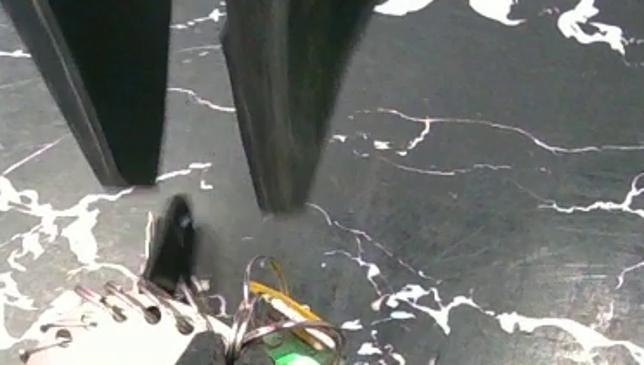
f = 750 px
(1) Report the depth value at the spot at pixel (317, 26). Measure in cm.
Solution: ~11.1 cm
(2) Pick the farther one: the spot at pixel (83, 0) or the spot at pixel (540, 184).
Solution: the spot at pixel (540, 184)
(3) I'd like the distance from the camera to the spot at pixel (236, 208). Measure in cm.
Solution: ~23.7 cm
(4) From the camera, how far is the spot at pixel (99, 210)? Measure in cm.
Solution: ~24.0 cm
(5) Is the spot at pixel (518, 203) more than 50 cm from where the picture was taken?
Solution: no
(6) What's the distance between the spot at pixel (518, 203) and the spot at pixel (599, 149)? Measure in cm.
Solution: ~3.2 cm
